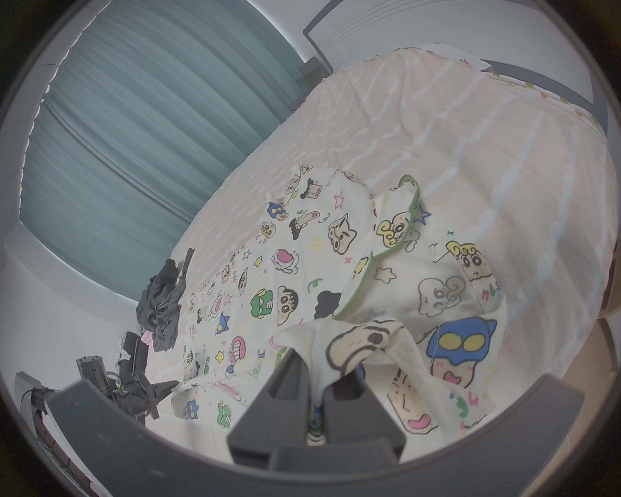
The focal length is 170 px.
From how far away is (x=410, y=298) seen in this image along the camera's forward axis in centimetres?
13.6

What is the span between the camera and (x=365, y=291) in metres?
0.155

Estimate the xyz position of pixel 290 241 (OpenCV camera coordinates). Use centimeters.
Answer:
(-3.3, -1.2, 28.1)

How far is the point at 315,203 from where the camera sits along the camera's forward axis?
0.281 m

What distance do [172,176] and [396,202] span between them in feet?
5.620

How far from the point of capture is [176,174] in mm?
1139

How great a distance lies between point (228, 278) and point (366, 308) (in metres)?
0.314

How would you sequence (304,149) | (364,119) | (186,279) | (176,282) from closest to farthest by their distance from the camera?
(364,119) < (304,149) < (186,279) < (176,282)

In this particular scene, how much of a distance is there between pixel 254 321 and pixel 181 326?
0.396m

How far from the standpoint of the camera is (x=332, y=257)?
0.206 meters

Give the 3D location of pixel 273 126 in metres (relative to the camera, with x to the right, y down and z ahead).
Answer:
(-0.316, -1.052, 1.232)

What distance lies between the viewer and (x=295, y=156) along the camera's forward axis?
47.3 centimetres

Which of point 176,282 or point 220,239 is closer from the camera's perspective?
point 220,239

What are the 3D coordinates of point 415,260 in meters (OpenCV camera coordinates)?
(0.102, 0.011, 0.146)

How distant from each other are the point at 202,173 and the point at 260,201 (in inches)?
48.79

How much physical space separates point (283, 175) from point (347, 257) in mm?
364

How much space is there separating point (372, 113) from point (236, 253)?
1.489ft

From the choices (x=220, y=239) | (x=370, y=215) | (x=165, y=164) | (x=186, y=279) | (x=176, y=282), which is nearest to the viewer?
(x=370, y=215)

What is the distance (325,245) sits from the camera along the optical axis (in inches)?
8.76

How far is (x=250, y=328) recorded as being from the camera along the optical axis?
241mm

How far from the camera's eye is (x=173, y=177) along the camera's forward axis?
1139mm

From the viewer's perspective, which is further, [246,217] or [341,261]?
[246,217]
